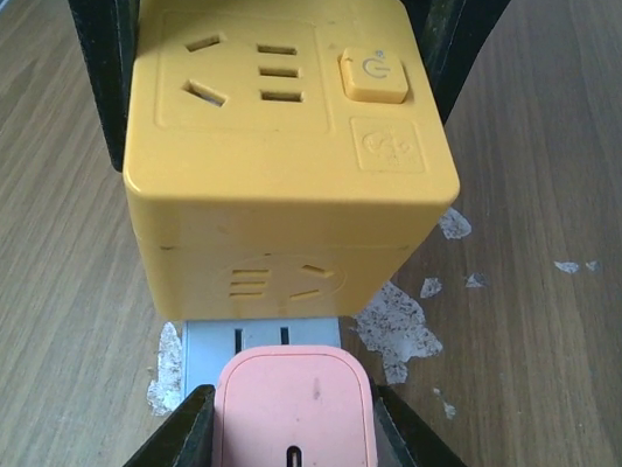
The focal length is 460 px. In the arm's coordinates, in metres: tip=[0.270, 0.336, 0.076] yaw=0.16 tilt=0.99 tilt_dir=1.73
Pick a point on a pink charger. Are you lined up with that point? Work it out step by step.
Pink charger: at (293, 448)
Going straight down, the gripper lands at: (293, 412)
Gap right in the image ≈ 0.001 m
Gap up in the image ≈ -0.009 m
Image right, in the arm's axes = (cos(yaw), sin(yaw)) = (cos(0.16), sin(0.16)) = (0.987, 0.159)
Image up, in the arm's axes = (-sin(yaw), cos(yaw)) = (-0.159, 0.987)
Move = gap right * image right + gap up * image up = 0.001 * (0.987, 0.159) + (-0.009) * (-0.159, 0.987) = (0.002, -0.009) m
Target = tip + move = (0.270, 0.336) + (0.002, -0.009) = (0.272, 0.327) m
Distance to move = sqrt(0.002^2 + (-0.009)^2) = 0.009 m
Lined up (within 0.02 m)? 0.009 < 0.02, so yes
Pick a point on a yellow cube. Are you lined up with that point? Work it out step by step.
Yellow cube: at (291, 171)
Going straight down, the gripper lands at: (293, 412)
Gap right in the image ≈ 0.000 m
Gap up in the image ≈ 0.031 m
Image right, in the arm's axes = (cos(yaw), sin(yaw)) = (cos(0.16), sin(0.16)) = (0.987, 0.159)
Image up, in the arm's axes = (-sin(yaw), cos(yaw)) = (-0.159, 0.987)
Move = gap right * image right + gap up * image up = 0.000 * (0.987, 0.159) + 0.031 * (-0.159, 0.987) = (-0.005, 0.031) m
Target = tip + move = (0.270, 0.336) + (-0.005, 0.031) = (0.265, 0.367) m
Distance to move = sqrt((-0.005)^2 + 0.031^2) = 0.031 m
Lined up (within 0.02 m)? 0.031 >= 0.02, so no
